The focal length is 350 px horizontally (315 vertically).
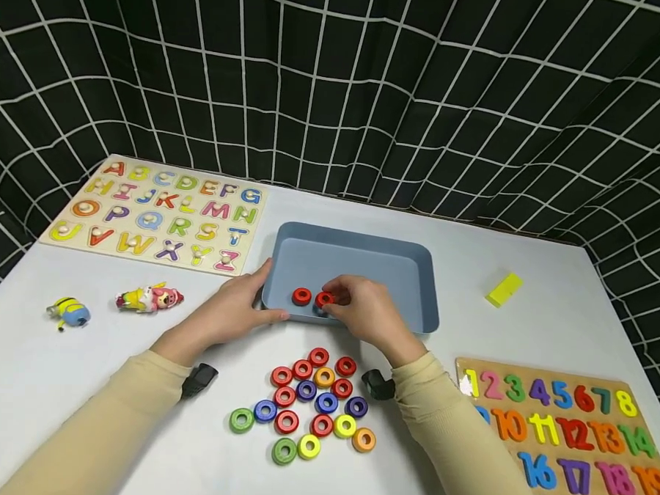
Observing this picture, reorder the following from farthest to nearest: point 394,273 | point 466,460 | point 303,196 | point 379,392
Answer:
1. point 303,196
2. point 394,273
3. point 379,392
4. point 466,460

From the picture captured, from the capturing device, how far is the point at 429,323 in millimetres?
558

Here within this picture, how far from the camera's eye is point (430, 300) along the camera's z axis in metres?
0.579

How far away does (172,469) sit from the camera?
402 mm

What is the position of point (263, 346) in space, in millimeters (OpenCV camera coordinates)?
(-93, 155, 489)

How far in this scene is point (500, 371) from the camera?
52.1 centimetres

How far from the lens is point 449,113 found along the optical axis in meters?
0.527

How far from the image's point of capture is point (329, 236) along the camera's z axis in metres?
0.618

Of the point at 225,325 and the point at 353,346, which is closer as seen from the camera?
the point at 225,325

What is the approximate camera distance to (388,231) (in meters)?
0.649

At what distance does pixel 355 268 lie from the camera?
59.3 centimetres

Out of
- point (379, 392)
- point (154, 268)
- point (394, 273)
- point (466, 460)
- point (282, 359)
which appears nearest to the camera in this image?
point (466, 460)

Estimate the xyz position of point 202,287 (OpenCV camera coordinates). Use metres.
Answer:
(-0.192, 0.067, 0.527)

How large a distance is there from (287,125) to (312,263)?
0.852ft

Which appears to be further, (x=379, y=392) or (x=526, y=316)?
(x=526, y=316)

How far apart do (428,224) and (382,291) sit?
1.015 ft

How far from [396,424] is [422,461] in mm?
54

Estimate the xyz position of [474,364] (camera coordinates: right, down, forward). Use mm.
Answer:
(218, 196, 521)

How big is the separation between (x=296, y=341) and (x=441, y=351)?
0.225 metres

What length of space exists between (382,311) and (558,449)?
0.333m

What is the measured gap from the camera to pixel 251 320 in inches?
16.84

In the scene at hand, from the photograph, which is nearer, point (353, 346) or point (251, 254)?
point (353, 346)

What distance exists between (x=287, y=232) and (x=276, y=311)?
0.187 meters
